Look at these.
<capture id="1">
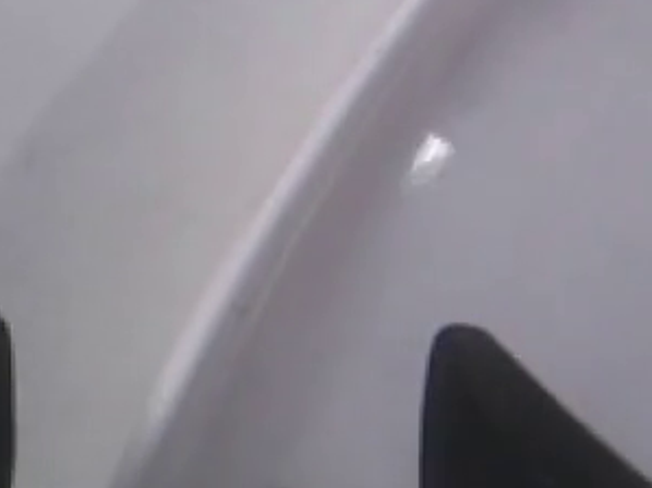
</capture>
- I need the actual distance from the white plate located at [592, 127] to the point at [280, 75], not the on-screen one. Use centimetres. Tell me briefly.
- About 7 cm apart.
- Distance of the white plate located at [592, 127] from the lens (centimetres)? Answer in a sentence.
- I'd estimate 21 cm.
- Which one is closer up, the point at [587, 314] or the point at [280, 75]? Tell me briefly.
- the point at [280, 75]
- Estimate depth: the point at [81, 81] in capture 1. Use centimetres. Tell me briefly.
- 15 cm, roughly.
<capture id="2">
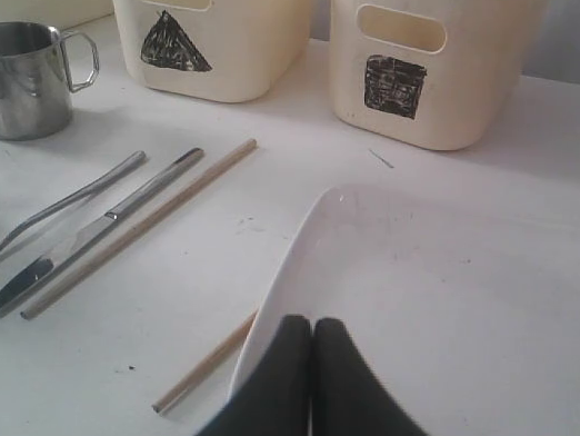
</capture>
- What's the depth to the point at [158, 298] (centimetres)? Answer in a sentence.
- I'd estimate 36 cm.
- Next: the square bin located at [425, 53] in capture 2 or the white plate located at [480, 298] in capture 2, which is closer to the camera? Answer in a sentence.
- The white plate sits closer.
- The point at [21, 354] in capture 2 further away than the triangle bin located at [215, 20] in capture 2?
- no
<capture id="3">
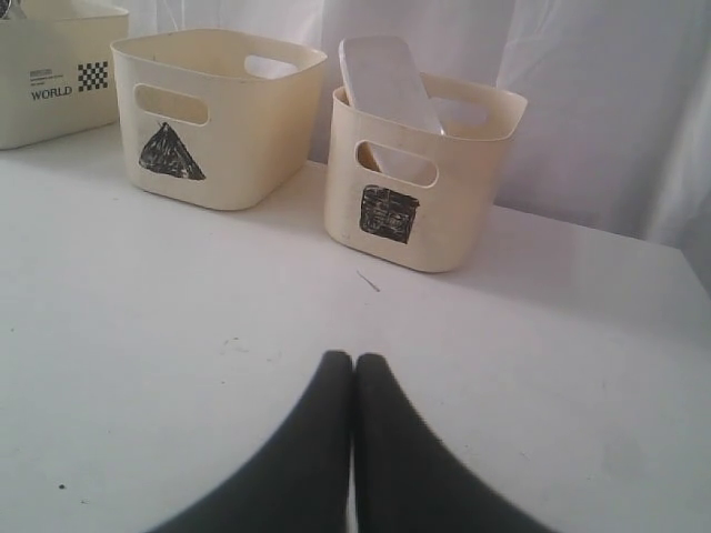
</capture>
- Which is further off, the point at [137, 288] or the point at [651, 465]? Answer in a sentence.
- That would be the point at [137, 288].
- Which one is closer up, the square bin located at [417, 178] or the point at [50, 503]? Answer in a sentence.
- The point at [50, 503] sits closer.
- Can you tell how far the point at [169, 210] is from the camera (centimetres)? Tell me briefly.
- Close to 60 cm.
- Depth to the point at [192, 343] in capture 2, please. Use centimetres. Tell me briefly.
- 33 cm.
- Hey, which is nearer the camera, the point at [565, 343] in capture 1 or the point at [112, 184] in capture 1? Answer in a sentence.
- The point at [112, 184] in capture 1 is closer to the camera.
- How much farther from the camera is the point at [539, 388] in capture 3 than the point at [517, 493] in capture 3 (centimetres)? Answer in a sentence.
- Depth difference is 9 cm.
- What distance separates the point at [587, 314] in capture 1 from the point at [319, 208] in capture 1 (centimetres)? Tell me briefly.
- About 7 cm.
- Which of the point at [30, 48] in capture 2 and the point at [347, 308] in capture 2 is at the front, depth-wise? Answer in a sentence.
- The point at [347, 308] in capture 2 is closer.
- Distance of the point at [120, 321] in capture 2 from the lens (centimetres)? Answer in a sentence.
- Its depth is about 35 cm.
